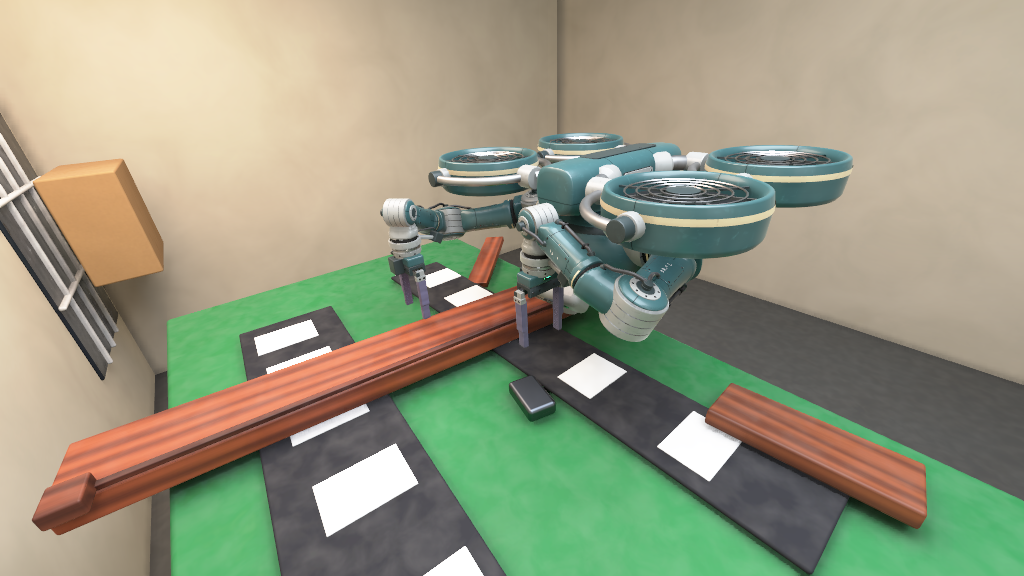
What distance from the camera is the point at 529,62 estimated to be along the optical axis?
9.679 feet

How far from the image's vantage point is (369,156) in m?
2.464

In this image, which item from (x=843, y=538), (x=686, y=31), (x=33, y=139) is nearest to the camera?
(x=843, y=538)

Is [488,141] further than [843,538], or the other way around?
[488,141]

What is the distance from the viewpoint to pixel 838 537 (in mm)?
546

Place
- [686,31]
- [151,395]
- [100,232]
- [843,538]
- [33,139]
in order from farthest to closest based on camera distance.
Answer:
1. [686,31]
2. [151,395]
3. [33,139]
4. [100,232]
5. [843,538]

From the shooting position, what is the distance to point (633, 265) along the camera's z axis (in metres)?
0.803

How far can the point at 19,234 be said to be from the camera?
1.278 meters

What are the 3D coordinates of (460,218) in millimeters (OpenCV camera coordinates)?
(-134, -181, 1037)

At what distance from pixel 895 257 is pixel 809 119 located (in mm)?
797

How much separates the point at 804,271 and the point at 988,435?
100.7 centimetres

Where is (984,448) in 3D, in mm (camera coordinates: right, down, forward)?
(1748, 594, 1477)

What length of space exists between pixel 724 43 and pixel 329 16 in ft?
7.044

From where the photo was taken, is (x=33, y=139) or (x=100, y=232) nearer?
(x=100, y=232)

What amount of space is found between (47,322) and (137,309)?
0.872 metres

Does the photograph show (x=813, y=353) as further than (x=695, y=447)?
Yes

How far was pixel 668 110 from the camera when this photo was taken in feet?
8.489

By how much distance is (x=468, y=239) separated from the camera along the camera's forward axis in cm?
313.5

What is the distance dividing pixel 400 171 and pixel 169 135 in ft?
3.773

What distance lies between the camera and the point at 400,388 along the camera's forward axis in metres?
0.833

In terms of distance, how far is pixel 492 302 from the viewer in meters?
1.041

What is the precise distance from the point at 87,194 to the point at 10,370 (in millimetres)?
661

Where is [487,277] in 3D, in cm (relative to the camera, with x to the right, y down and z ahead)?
(-7.9, -3.4, 129.0)
